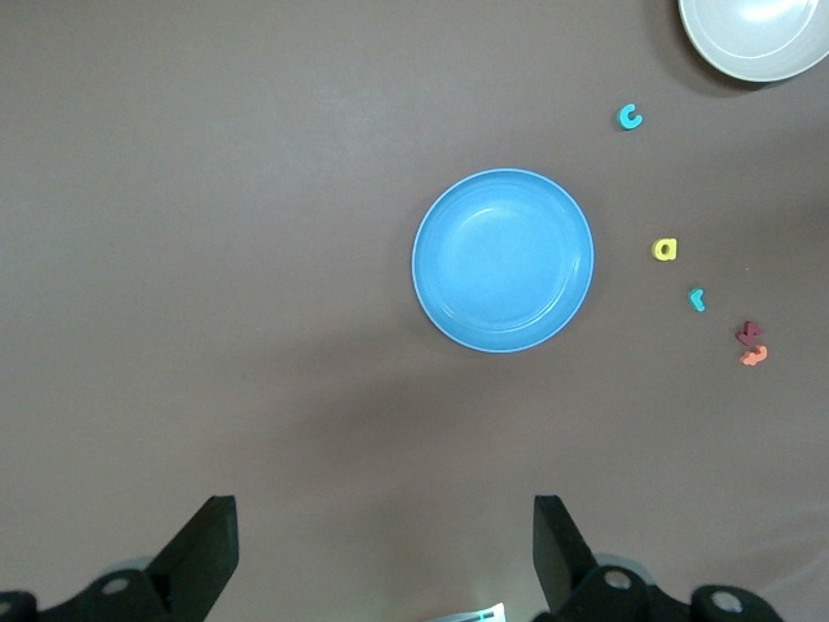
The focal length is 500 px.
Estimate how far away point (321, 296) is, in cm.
55.3
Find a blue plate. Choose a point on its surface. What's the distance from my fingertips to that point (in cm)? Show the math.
Where the fingertips would meet: at (387, 506), depth: about 16.4 cm
Blue plate: at (501, 255), depth: about 55.5 cm
Forward = object depth - fingertip depth = 55.5 - 16.4 = 39.1 cm
Right of the fingertips: about 10.2 cm
Down from the fingertips: about -12.9 cm
Distance = sqrt(forward^2 + right^2 + down^2) = sqrt(39.1^2 + 10.2^2 + (-12.9)^2) = 42.4 cm
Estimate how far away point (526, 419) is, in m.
0.599
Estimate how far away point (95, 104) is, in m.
0.497
